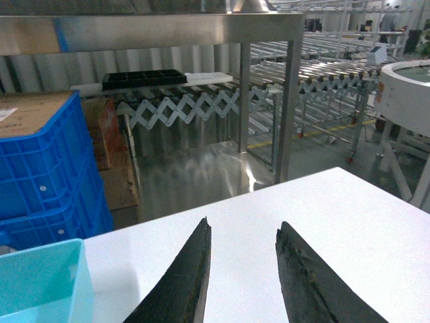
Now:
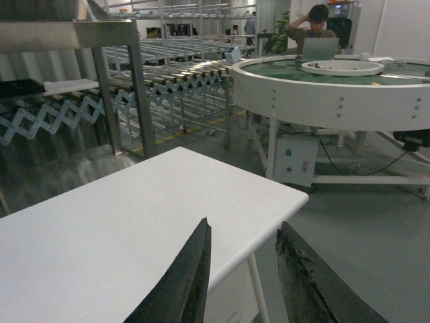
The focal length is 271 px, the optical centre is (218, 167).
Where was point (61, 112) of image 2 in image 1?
[197, 104]
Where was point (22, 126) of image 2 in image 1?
[164, 113]
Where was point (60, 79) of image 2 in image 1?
[197, 71]
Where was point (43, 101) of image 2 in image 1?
[183, 92]
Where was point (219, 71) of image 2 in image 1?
[360, 74]
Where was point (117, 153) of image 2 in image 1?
[242, 152]
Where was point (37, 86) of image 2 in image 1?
[182, 77]
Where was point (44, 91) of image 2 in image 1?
[186, 82]
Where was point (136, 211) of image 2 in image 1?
hidden
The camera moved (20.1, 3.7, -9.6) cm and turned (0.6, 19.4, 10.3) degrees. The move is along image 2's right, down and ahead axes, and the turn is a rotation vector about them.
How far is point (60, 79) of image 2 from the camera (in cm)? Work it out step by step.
Match in image 1: (197, 71)
Lens distortion: small
With the camera's turn undone = (197, 71) rotated by (-0.6, -19.4, -10.3) degrees = (80, 79)
Parallax in x = 80 - 60 = 20 px
Pixels from centre = 80 - 218 = -138 px
Depth = (focal length · move right - pixels from centre · move ahead) / parallax = (271 · 20.1 - (-138) · (-9.6)) / 20 = (5447.1 - 1324.8) / 20 = 4122.3 / 20 = 206.1 cm
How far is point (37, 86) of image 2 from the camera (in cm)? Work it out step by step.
Match in image 1: (182, 77)
Lens distortion: small
With the camera's turn undone = (182, 77) rotated by (-0.6, -19.4, -10.3) degrees = (63, 87)
Parallax in x = 63 - 37 = 26 px
Pixels from centre = 63 - 218 = -155 px
Depth = (focal length · move right - pixels from centre · move ahead) / parallax = (271 · 20.1 - (-155) · (-9.6)) / 26 = (5447.1 - 1488) / 26 = 3959.1 / 26 = 152.3 cm
